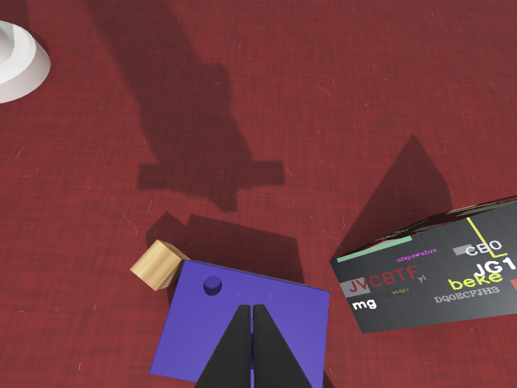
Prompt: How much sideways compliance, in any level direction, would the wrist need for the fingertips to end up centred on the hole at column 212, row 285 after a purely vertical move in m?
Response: 0.022

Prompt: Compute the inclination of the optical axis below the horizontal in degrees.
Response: 70

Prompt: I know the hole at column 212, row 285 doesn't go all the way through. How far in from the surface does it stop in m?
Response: 0.005

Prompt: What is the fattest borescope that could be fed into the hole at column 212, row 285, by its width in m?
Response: 0.011

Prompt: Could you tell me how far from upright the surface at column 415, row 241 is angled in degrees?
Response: 49

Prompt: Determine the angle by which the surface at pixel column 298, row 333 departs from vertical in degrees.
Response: 90

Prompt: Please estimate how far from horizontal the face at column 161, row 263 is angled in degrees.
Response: 0

